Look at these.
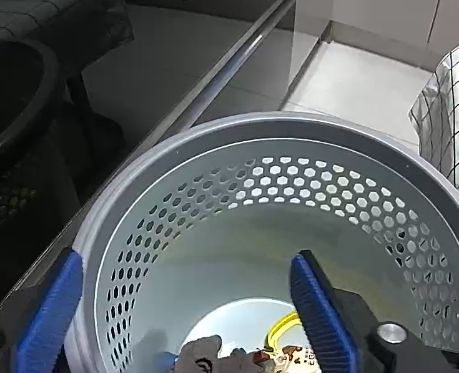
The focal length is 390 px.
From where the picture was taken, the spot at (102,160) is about 13 inches away.
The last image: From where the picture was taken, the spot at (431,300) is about 10 inches away.
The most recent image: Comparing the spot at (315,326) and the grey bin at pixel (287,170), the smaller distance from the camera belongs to the spot at (315,326).
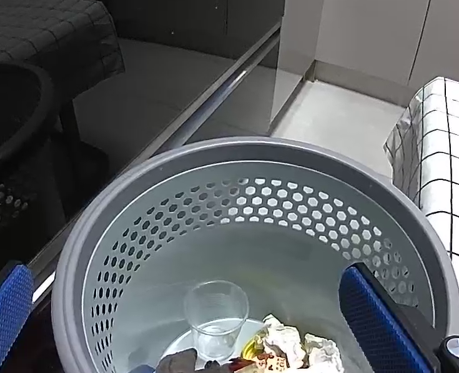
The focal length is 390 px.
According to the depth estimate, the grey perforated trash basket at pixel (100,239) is 10 inches from the camera.
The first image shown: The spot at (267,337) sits 16 inches from the camera.
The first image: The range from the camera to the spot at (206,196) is 12 inches.
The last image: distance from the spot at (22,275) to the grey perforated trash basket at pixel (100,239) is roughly 7 inches
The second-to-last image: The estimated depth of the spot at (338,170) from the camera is 12 inches.
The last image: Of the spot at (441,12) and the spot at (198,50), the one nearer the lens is the spot at (198,50).
